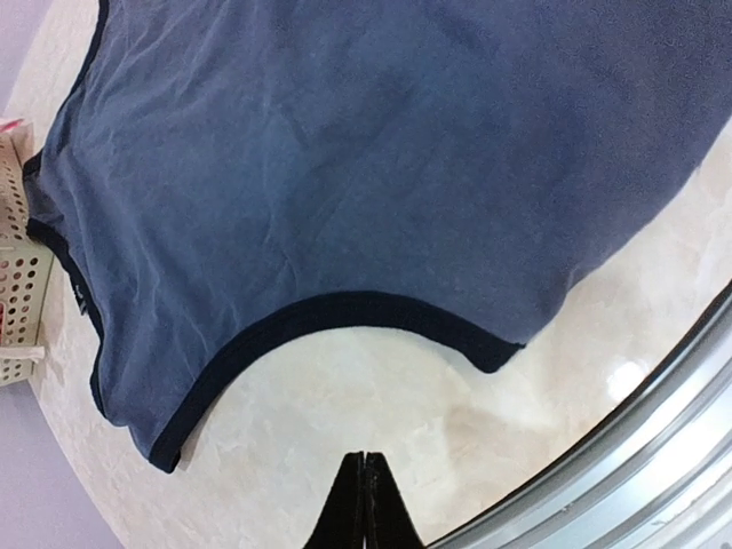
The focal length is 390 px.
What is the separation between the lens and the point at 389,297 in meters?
0.164

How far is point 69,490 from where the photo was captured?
11.86 inches

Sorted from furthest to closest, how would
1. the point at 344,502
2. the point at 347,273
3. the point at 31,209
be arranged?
the point at 31,209 → the point at 347,273 → the point at 344,502

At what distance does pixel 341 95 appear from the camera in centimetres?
16.9

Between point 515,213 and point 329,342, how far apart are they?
0.328 feet

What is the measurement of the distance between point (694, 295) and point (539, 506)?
0.375 feet

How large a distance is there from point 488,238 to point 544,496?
12.0 cm

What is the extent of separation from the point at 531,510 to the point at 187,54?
32.3 cm

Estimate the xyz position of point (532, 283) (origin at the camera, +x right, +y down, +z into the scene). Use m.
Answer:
(0.066, 0.006, 0.143)

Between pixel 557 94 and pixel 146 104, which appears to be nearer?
pixel 557 94

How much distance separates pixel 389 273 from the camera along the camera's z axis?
0.163 metres

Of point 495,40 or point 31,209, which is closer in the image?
point 495,40

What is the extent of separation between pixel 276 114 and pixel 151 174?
0.323 ft

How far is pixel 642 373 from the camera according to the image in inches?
5.00

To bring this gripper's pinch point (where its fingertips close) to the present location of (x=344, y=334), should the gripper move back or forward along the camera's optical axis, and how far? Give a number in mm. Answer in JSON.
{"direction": "forward", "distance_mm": 83}

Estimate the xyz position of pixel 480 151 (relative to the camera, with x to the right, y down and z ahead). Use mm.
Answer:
(48, -47, 148)

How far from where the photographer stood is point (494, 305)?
0.148 m

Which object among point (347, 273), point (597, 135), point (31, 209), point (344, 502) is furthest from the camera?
point (31, 209)

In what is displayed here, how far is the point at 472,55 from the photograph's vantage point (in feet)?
0.482

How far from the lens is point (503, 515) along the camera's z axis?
0.490 feet

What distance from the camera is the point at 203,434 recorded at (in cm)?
21.5

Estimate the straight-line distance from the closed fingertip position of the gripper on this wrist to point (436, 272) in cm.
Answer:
8.7

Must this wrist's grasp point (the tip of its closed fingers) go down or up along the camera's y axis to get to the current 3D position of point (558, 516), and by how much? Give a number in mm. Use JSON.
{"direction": "down", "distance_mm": 62}

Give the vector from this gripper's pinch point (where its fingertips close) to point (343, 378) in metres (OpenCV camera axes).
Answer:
(-0.009, -0.001, 0.084)

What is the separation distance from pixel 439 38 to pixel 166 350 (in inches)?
8.92

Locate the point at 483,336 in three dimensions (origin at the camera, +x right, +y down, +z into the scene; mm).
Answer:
(48, 27, 150)

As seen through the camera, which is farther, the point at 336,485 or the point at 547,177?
the point at 547,177
